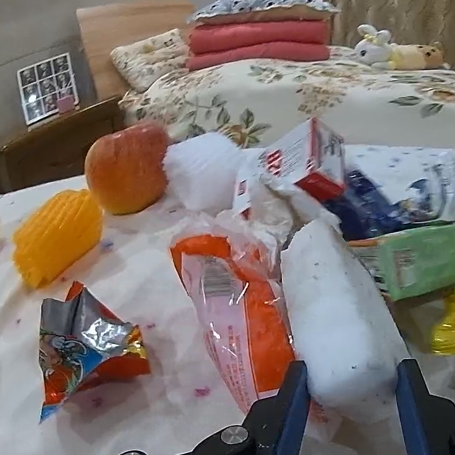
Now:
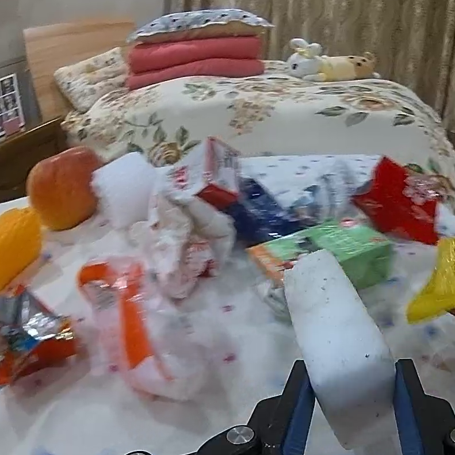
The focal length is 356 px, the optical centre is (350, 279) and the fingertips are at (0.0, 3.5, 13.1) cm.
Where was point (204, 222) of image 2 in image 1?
[308, 218]
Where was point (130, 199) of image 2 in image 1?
[209, 183]
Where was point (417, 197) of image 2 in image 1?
out of view
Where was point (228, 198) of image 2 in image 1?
[332, 190]
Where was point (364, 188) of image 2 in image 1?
out of view
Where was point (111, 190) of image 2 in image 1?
[186, 172]
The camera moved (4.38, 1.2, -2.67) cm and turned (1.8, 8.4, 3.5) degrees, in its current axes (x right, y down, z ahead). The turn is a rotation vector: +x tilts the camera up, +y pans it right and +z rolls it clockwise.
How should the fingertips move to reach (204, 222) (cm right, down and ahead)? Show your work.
In image 1: (308, 218)
Lens distortion: too large to triangulate
Depth ≈ 22.6 cm
Right of the camera ≈ -9.9 cm
Down from the camera ≈ -3.9 cm
From the fingertips = (right, down, depth) - fingertips = (-9.9, -3.9, 22.6) - (0.0, 3.5, 13.1) = (-9.9, -7.4, 9.5) cm
Between the fingers? no
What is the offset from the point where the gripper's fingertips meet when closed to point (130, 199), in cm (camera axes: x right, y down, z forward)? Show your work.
In image 1: (209, 183)
Lens distortion: too large to triangulate
Depth ≈ 26.4 cm
Right of the camera ≈ -19.4 cm
Down from the camera ≈ -7.0 cm
From the fingertips = (right, down, depth) - fingertips = (-19.4, -7.0, 26.4) - (0.0, 3.5, 13.1) = (-19.4, -10.5, 13.3) cm
Between the fingers? no
